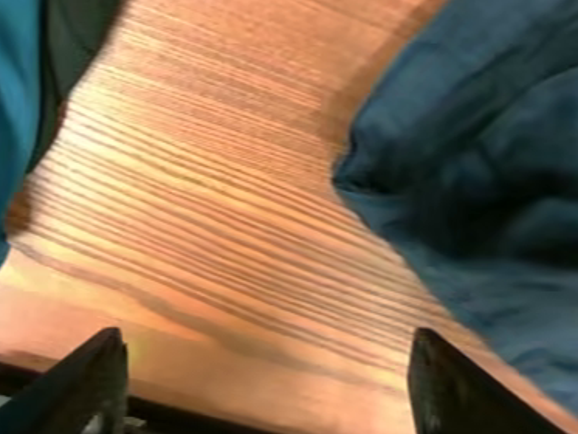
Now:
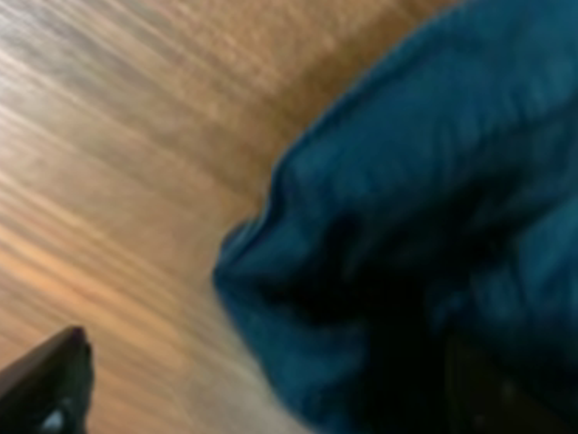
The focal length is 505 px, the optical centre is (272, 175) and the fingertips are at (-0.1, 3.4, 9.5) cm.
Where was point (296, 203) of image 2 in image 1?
[361, 140]
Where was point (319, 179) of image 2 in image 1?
[372, 126]
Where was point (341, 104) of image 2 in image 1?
[376, 87]
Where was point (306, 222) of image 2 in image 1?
[369, 148]
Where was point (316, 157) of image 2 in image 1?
[369, 115]
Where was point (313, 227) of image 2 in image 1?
[373, 150]
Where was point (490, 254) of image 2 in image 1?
[466, 146]
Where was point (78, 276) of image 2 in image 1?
[260, 200]
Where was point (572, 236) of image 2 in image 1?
[511, 128]
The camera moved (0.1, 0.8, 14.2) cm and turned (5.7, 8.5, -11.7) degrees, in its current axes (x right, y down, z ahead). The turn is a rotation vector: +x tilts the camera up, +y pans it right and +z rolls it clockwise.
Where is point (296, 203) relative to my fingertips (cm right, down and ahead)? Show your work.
Match in image 1: (361, 140)
Lens distortion: small, but there's too little parallax to triangulate reliably
Estimated depth ≈ 13.4 cm
Right of the camera = (x - centre x) * depth / focal length = (296 - 272) * 13.4 / 505 = 0.6 cm
Down from the camera = (y - centre y) * depth / focal length = (203 - 175) * 13.4 / 505 = 0.7 cm
Offset = (right, down, depth) - fingertips = (0.6, 0.7, 13.4) - (-0.1, 3.4, 9.5) = (0.7, -2.7, 3.9) cm
Between the fingers? no
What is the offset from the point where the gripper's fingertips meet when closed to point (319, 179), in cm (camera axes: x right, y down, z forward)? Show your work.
Match in image 1: (372, 126)
Lens distortion: small, but there's too little parallax to triangulate reliably
Estimated depth ≈ 13.3 cm
Right of the camera = (x - centre x) * depth / focal length = (319 - 272) * 13.3 / 505 = 1.2 cm
Down from the camera = (y - centre y) * depth / focal length = (179 - 175) * 13.3 / 505 = 0.1 cm
Offset = (right, down, depth) - fingertips = (1.2, 0.1, 13.3) - (-0.1, 3.4, 9.5) = (1.3, -3.3, 3.8) cm
Between the fingers? no
